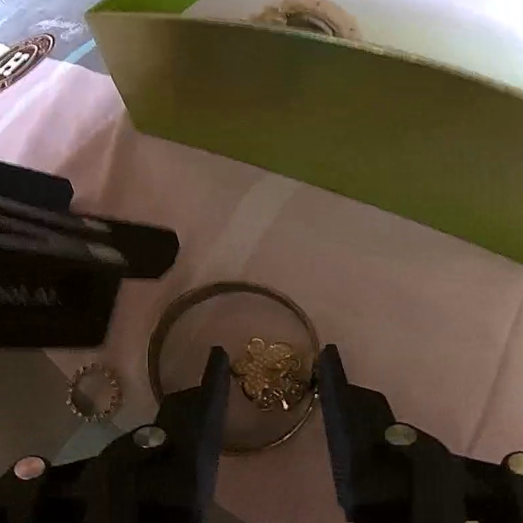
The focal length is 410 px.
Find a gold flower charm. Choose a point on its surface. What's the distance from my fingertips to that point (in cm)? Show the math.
Where the fingertips would meet: pixel (280, 368), depth ≈ 12.9 cm
Gold flower charm: pixel (269, 369), depth ≈ 13.0 cm
Ahead = object depth − fingertip depth = 13.0 − 12.9 = 0.1 cm
Right of the fingertips ≈ -0.3 cm
Down from the fingertips ≈ 0.1 cm
Total distance = √(ahead² + right² + down²) = √(0.1² + (-0.3)² + 0.1²) = 0.3 cm
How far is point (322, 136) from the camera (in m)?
0.139
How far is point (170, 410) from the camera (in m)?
0.087
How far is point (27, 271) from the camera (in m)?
0.062
